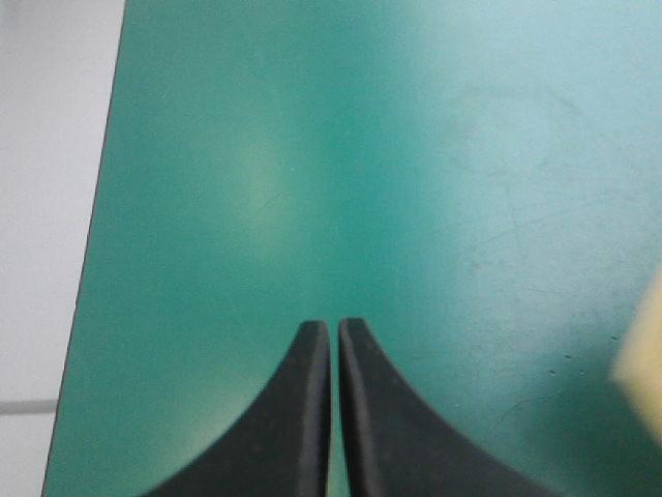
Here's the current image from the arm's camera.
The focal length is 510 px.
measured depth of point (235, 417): 35.4 centimetres
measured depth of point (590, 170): 35.1 centimetres
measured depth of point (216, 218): 41.4 centimetres
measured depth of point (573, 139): 36.1 centimetres
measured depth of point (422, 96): 40.4 centimetres
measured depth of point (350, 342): 10.2 centimetres
